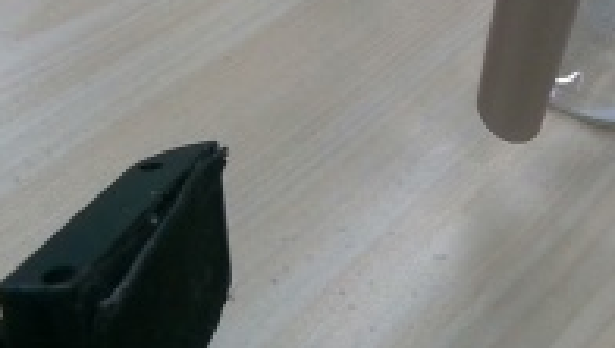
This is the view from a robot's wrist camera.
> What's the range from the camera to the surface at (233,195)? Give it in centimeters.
18.8 centimeters
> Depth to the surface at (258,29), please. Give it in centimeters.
22.3 centimeters
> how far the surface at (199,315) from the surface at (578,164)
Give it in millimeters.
129 millimeters
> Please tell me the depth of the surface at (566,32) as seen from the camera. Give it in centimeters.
13.3 centimeters
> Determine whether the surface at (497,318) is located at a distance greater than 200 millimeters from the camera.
No
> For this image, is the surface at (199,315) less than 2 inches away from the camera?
No
